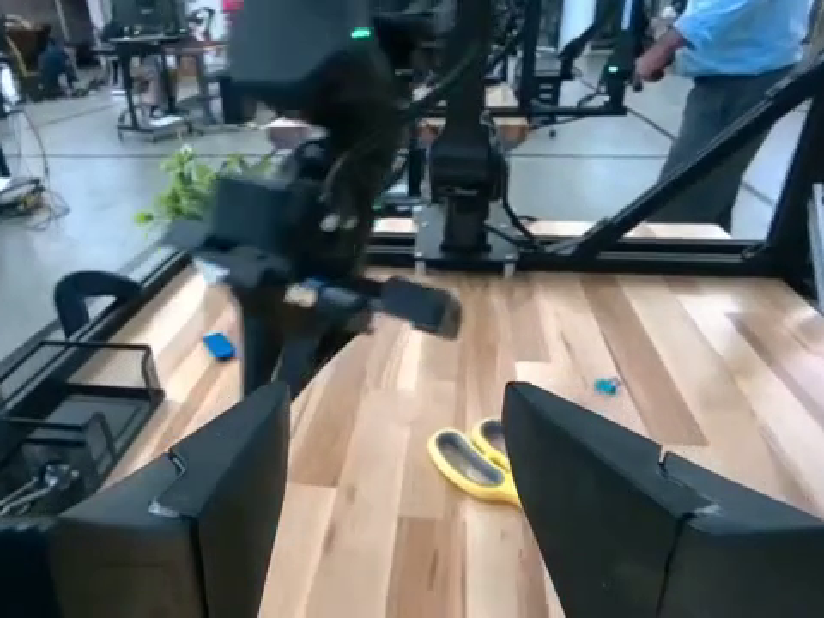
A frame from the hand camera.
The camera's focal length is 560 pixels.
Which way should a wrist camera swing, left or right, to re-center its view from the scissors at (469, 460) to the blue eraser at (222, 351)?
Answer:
Left.
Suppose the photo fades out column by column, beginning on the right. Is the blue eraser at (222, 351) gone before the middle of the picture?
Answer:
No.
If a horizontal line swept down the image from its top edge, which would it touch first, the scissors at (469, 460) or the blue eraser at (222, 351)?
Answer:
The blue eraser.
